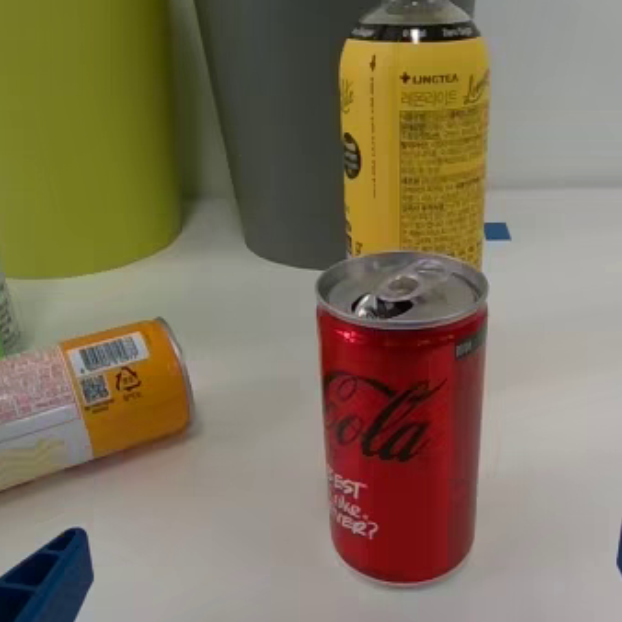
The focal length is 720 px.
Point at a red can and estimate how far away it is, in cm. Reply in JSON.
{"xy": [403, 361], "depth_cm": 20.1}
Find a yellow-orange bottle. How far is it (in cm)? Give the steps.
Location: (414, 87)
Edge pixels: (341, 89), (488, 89)
Size in the image = 488 − 341 = 147 px
Actual size ≈ 5.9 cm
Distance from the camera = focal length × actual size / size in the image = 720 × 5.9 / 147 = 28.9 cm
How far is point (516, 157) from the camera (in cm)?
62.9
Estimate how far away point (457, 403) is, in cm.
21.4
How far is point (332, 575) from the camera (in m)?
0.255
